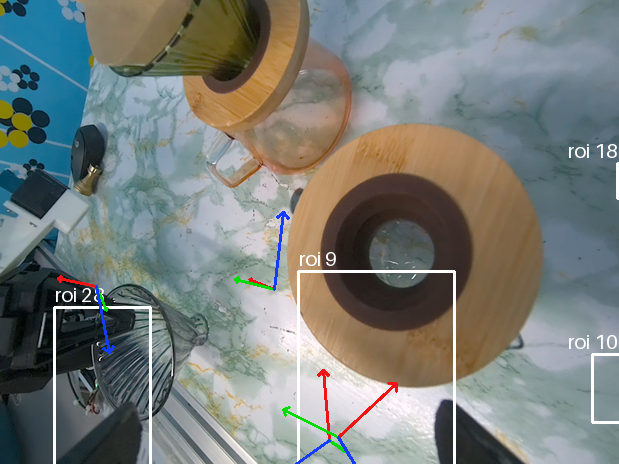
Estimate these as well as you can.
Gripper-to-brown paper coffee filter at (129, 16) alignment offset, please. left 6.7 cm and up 11.2 cm
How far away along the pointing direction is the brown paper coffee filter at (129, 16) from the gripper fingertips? 9.9 cm
